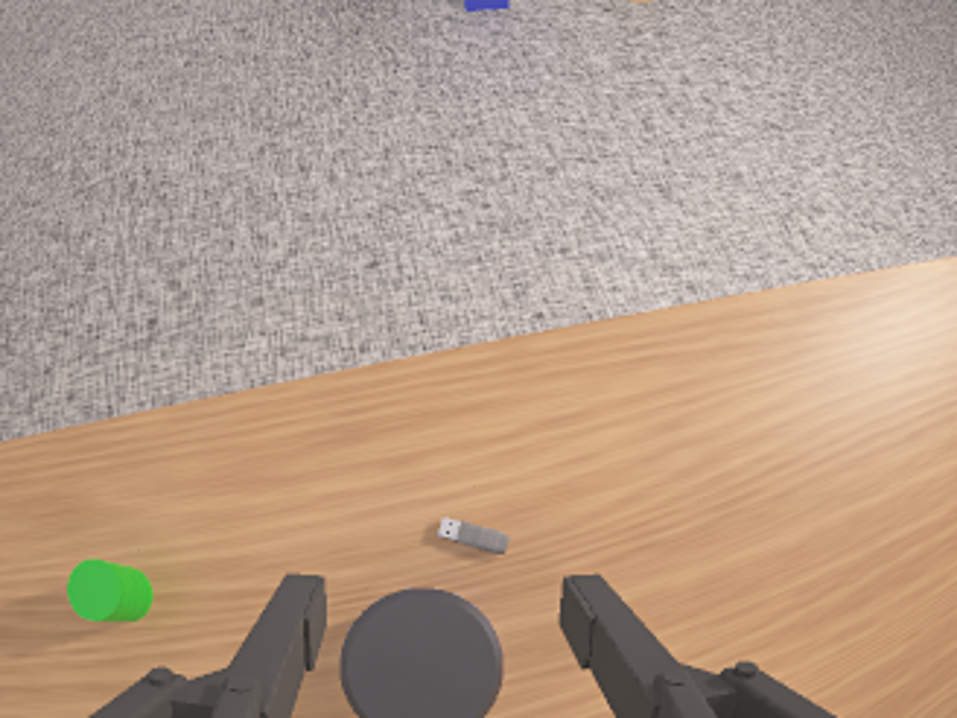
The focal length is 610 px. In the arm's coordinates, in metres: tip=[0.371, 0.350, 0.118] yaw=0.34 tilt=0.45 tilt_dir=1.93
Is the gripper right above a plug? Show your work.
Plug: pixel (474, 535)
Going straight down, the gripper lands at: (431, 607)
Offset right in the image ≈ 0.029 m
Offset up in the image ≈ 0.046 m
Image right, in the arm's axes = (cos(yaw), sin(yaw)) = (cos(0.34), sin(0.34)) = (0.943, 0.333)
Image up, in the arm's axes = (-sin(yaw), cos(yaw)) = (-0.333, 0.943)
Move = offset right × image right + offset up × image up = 0.029 × (0.943, 0.333) + 0.046 × (-0.333, 0.943) = (0.012, 0.053) m
Target = tip + move = (0.371, 0.350) + (0.012, 0.053) = (0.383, 0.403) m
Length of the move = √(0.012² + 0.053²) = 0.054 m
Lined up (within 0.02 m)? 0.054 ≥ 0.02, so no
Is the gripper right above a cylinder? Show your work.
Cylinder: pixel (109, 591)
Going straight down, the gripper lands at: (431, 607)
Offset right in the image ≈ -0.188 m
Offset up in the image ≈ -0.003 m
Image right, in the arm's axes = (cos(yaw), sin(yaw)) = (cos(0.34), sin(0.34)) = (0.943, 0.333)
Image up, in the arm's axes = (-sin(yaw), cos(yaw)) = (-0.333, 0.943)
Move = offset right × image right + offset up × image up = -0.188 × (0.943, 0.333) + (-0.003) × (-0.333, 0.943) = (-0.176, -0.065) m
Target = tip + move = (0.371, 0.350) + (-0.176, -0.065) = (0.195, 0.285) m
Length of the move = √((-0.176)² + (-0.065)²) = 0.188 m
Lined up (within 0.02 m)? 0.188 ≥ 0.02, so no
